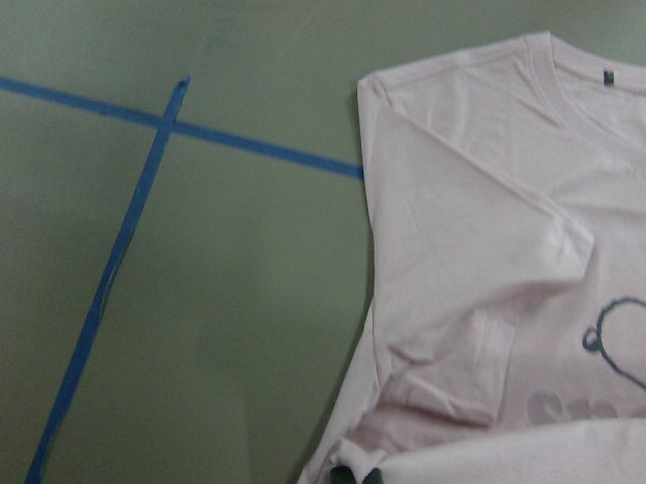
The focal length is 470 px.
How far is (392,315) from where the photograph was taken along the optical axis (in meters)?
0.312

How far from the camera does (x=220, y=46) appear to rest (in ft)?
1.209

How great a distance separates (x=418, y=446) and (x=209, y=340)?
14.8cm

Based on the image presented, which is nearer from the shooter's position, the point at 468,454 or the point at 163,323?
the point at 468,454

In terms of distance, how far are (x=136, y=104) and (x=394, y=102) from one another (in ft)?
0.636

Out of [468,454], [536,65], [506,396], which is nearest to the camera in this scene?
[468,454]

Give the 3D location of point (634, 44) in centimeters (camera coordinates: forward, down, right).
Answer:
(39.0, -16.8, 26.0)

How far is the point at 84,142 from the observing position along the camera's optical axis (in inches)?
13.41

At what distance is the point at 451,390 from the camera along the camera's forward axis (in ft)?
0.993

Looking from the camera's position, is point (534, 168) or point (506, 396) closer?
point (506, 396)

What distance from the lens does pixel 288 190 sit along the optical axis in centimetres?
33.8

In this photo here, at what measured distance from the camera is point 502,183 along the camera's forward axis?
0.344 metres

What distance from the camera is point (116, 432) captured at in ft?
0.943

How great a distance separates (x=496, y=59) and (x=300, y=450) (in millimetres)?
328

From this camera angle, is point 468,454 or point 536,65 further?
point 536,65

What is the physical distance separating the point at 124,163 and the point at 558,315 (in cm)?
32.2

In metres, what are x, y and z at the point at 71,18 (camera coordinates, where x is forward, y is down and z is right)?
(0.369, -0.179, -0.199)

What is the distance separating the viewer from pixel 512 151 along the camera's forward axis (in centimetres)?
35.4

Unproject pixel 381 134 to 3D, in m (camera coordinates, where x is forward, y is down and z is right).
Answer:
(0.351, -0.083, 0.043)

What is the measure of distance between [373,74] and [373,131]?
0.165 feet

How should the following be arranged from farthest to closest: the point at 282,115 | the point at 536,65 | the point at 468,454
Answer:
the point at 536,65, the point at 282,115, the point at 468,454

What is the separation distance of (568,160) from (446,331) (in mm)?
164

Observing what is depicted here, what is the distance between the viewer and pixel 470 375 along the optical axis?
1.007 ft
